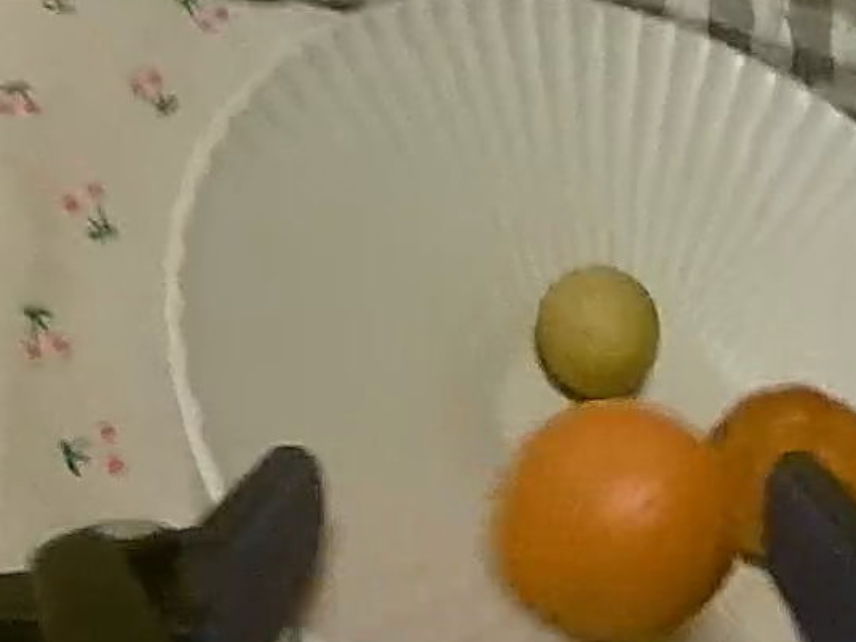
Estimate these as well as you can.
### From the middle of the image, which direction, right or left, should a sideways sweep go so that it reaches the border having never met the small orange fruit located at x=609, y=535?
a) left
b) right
a)

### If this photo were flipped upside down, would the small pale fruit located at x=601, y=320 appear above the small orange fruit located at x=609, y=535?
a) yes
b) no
b)

